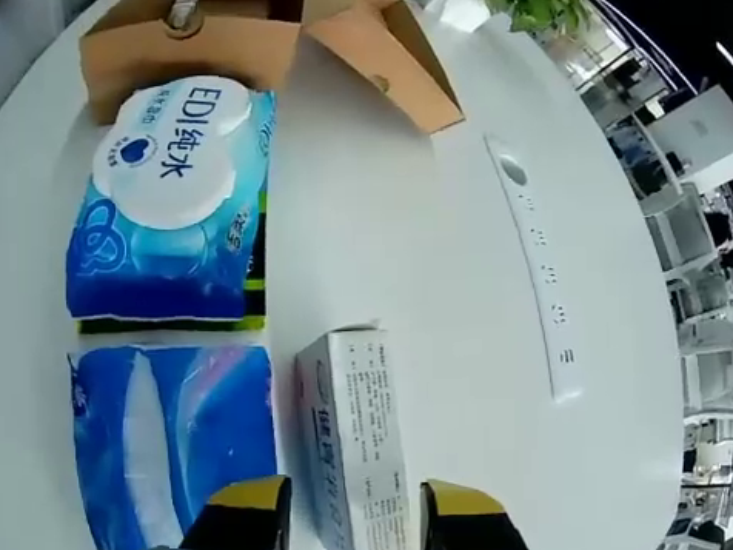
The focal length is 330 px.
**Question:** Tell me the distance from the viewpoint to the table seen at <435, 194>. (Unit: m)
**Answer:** 0.268 m

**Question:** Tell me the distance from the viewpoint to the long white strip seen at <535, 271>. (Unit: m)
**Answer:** 0.291 m

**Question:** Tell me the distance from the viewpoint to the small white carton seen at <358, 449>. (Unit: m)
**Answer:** 0.112 m

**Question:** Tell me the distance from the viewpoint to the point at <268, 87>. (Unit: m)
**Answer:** 0.200 m

